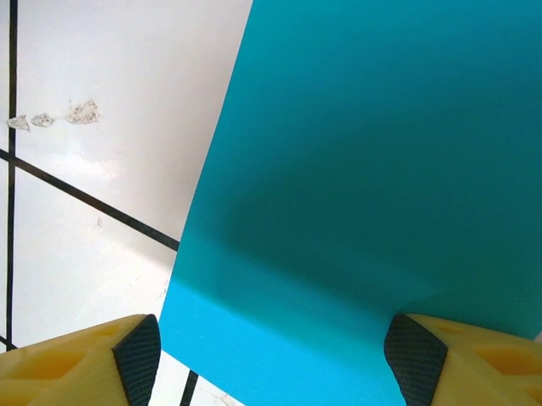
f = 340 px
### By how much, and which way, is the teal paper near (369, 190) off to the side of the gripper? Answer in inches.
right by 0.9 inches

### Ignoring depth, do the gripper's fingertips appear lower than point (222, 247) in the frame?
yes

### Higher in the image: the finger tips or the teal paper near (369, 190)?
the teal paper near (369, 190)

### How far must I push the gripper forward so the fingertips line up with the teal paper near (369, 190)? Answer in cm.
approx. 0.9 centimeters

